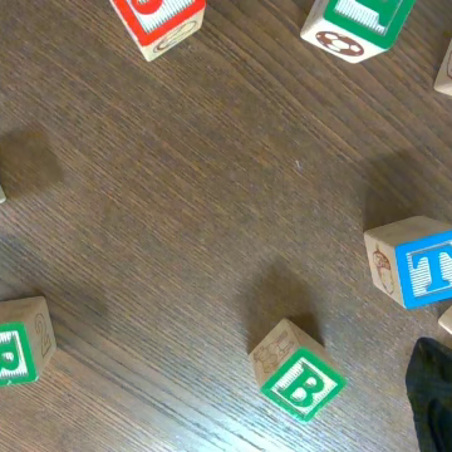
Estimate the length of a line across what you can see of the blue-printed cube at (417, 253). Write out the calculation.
Actual size ≈ 4.1 cm
Opposite edges: (409, 219), (430, 303)
Apparent size = √((430 − 409)² + (303 − 219)²) = 87 px
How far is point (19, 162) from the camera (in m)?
0.197
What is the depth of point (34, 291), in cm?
21.0
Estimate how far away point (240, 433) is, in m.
0.227
